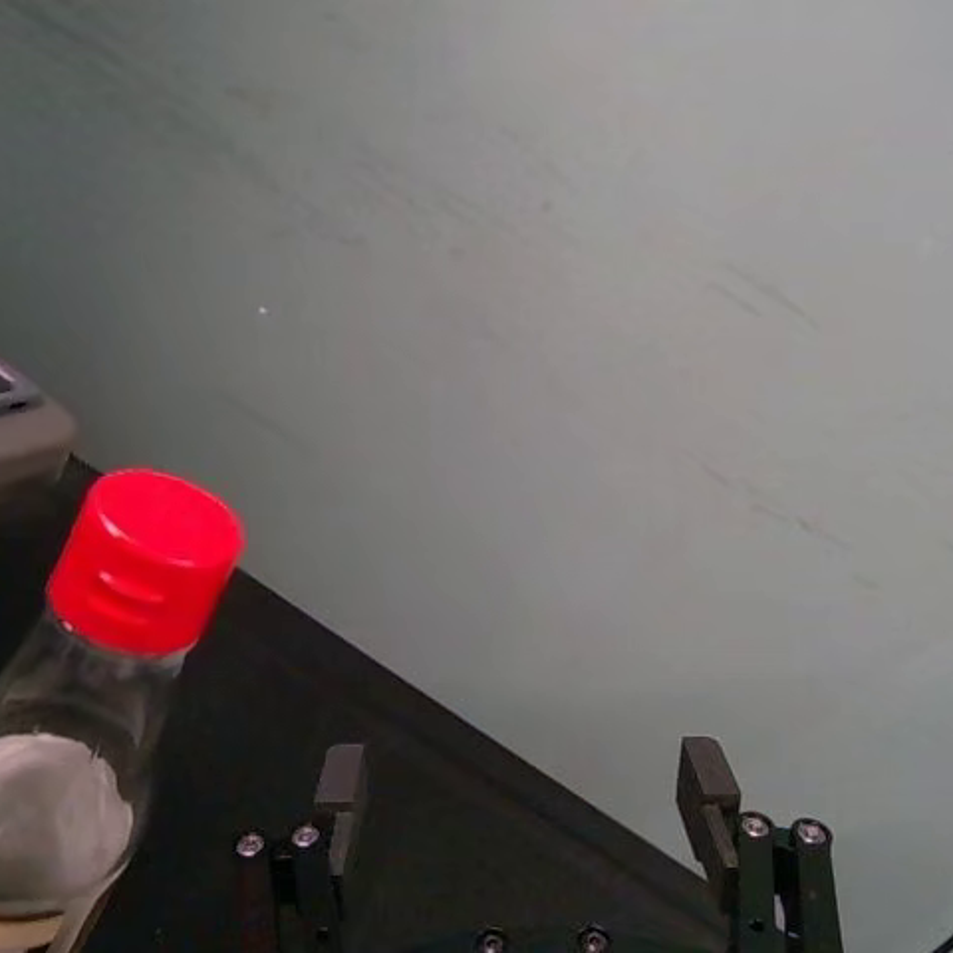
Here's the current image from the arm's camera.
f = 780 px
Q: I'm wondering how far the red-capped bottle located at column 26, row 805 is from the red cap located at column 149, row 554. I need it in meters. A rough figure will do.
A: 0.06 meters
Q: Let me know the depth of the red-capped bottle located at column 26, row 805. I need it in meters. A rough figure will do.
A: 0.15 meters
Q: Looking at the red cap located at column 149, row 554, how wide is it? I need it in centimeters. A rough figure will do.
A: 3 centimeters
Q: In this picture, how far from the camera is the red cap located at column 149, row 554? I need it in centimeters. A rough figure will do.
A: 13 centimeters
